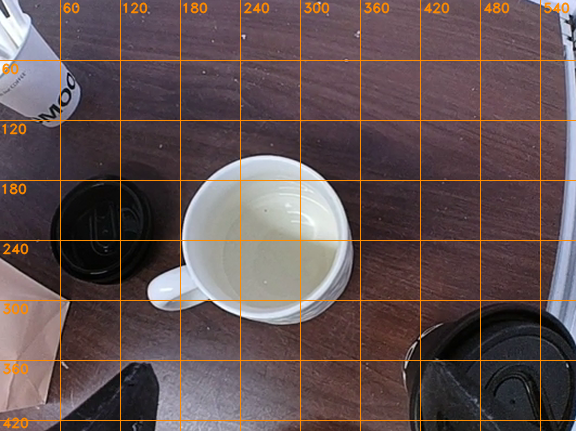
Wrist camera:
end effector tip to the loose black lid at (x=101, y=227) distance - 242 mm.
